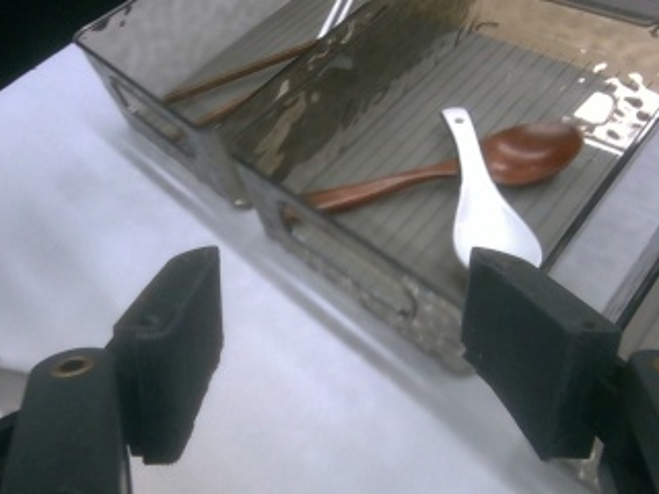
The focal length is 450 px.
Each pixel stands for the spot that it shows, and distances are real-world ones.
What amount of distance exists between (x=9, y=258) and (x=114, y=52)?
0.167 metres

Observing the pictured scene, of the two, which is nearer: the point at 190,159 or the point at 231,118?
the point at 231,118

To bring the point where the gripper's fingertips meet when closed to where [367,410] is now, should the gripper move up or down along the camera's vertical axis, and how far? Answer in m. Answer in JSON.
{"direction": "down", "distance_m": 0.075}

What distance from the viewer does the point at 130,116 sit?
0.318 meters

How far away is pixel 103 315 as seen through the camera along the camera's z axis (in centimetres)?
26.8

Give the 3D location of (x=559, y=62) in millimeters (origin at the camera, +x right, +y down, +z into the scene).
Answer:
(165, -133, 332)

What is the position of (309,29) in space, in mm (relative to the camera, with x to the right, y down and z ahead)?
(-17, -190, 390)

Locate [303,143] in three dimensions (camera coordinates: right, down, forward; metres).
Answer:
(-0.017, -0.066, 0.285)

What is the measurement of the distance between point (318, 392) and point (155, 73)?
0.925 feet

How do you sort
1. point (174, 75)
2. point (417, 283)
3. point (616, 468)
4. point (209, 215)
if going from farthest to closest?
point (174, 75), point (209, 215), point (417, 283), point (616, 468)

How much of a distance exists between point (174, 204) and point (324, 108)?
0.402ft

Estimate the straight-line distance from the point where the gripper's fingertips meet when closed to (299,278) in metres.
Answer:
0.155

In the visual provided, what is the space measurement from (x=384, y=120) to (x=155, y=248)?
0.181 meters

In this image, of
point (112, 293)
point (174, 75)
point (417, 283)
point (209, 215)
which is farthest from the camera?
point (174, 75)

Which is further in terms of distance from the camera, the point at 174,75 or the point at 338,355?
the point at 174,75

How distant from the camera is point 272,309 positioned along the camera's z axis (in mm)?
258

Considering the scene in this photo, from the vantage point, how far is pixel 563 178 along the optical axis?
11.00 inches

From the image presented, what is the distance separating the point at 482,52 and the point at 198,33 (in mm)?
228

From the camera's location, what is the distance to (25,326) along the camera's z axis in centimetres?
27.0

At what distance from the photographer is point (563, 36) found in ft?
1.102

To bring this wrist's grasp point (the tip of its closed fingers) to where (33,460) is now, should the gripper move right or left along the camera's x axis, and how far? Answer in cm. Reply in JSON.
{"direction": "left", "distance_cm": 3.5}

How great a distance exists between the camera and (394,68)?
1.055 feet

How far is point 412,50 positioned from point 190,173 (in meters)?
0.185

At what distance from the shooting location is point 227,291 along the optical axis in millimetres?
268

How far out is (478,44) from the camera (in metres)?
0.353

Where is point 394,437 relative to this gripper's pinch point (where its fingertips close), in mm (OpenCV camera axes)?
(29, 85, 104)

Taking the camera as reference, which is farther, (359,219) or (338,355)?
(359,219)
